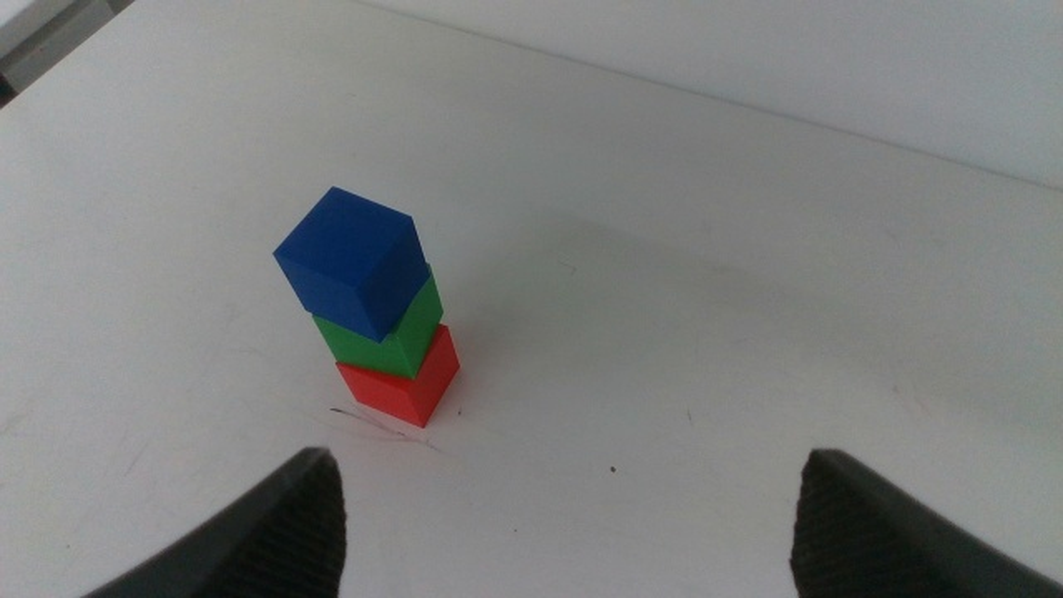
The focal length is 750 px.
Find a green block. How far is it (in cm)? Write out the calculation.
Location: (392, 356)
Opposite edges: (335, 356), (439, 321)
Apparent size = √((439 - 335)² + (356 - 321)²) = 110 px
Real size ≈ 6.4 cm
Depth = focal length × real size / apparent size = 750 × 6.4 / 110 = 43.6 cm
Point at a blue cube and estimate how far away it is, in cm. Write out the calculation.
Location: (349, 256)
Opposite edges: (301, 222), (410, 301)
Apparent size = √((410 - 301)² + (301 - 222)²) = 135 px
Real size ≈ 6.8 cm
Depth = focal length × real size / apparent size = 750 × 6.8 / 135 = 37.8 cm
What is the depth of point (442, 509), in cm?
44.6
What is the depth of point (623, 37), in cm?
62.3
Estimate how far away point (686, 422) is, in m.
0.466
